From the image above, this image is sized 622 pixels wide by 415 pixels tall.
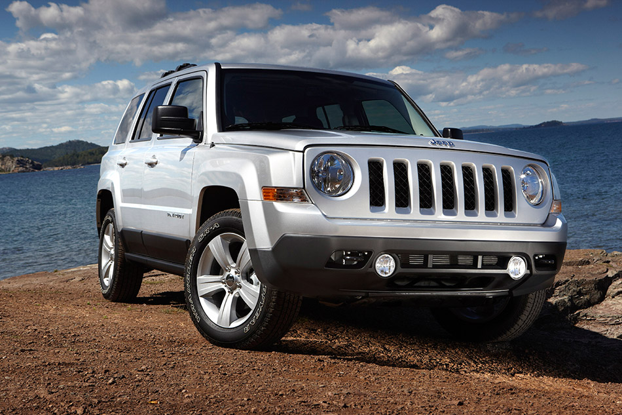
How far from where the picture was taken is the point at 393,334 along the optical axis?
5031mm

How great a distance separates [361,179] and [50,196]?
6653cm

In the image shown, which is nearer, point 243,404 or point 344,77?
point 243,404

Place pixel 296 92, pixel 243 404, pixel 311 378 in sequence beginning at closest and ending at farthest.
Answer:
pixel 243 404, pixel 311 378, pixel 296 92

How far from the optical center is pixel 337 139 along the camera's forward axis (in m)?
3.57

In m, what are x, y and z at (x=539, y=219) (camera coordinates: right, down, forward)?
(1.50, 0.08, 3.93)

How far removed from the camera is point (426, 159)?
3.64 meters

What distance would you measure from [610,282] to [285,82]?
526 cm

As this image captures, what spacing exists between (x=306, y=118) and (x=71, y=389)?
2.67m

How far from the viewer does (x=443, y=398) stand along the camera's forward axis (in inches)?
125

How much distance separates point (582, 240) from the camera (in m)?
19.8

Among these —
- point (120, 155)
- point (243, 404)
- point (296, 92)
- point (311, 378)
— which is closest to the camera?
point (243, 404)

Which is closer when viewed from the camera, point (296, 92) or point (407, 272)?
point (407, 272)

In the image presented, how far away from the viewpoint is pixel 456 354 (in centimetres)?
460

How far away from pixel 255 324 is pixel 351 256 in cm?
80

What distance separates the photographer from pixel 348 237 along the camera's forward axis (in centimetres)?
339

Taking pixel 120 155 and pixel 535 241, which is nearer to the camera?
pixel 535 241

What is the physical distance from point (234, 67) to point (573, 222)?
2192 cm

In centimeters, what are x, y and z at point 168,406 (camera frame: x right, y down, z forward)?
(-68, 94, 285)

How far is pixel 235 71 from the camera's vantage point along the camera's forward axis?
487 centimetres

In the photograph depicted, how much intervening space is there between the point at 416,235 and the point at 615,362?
3035 millimetres

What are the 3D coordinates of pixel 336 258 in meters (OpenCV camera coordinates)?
(0.15, 0.29, 3.45)

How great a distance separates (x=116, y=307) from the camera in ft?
20.5
